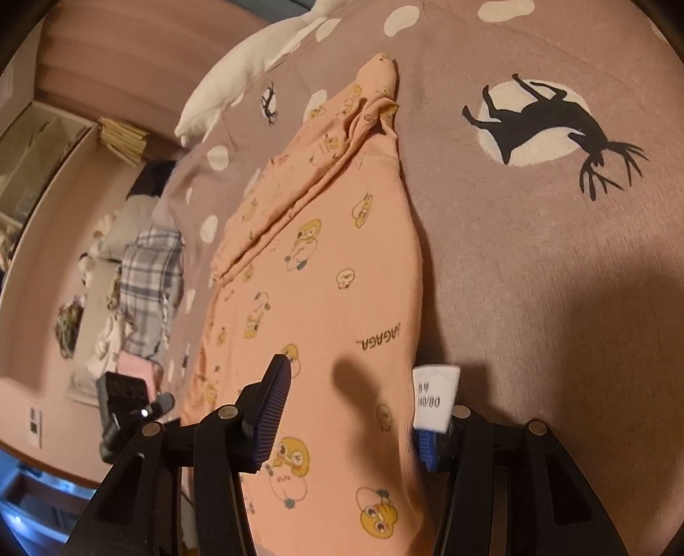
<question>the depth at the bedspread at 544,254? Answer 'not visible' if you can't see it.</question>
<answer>78 mm</answer>
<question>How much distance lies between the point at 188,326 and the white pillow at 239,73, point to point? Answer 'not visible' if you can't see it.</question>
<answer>661 mm</answer>
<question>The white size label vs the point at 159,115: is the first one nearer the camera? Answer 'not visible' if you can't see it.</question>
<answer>yep</answer>
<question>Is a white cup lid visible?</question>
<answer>nope</answer>
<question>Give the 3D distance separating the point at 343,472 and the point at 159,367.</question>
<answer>859 mm</answer>
